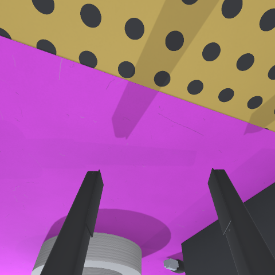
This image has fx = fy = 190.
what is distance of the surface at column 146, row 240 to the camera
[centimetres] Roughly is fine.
About 20 centimetres

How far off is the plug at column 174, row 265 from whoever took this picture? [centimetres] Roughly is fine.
About 23 centimetres

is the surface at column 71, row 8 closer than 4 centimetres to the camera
Nope

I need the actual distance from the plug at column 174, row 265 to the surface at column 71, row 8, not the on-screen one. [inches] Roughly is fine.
About 10 inches

